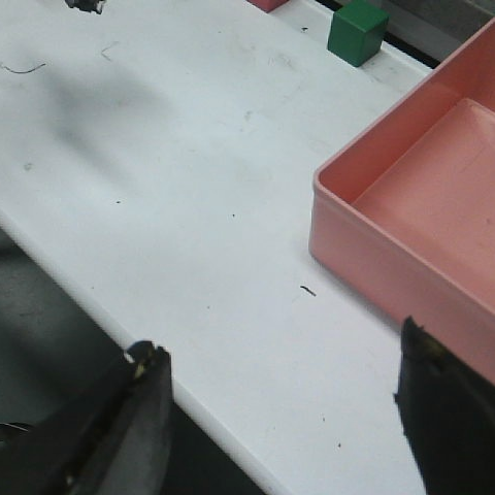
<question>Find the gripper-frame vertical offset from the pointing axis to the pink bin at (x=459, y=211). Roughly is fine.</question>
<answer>8 cm down</answer>
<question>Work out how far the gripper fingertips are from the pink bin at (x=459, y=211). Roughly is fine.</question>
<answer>around 43 cm</answer>
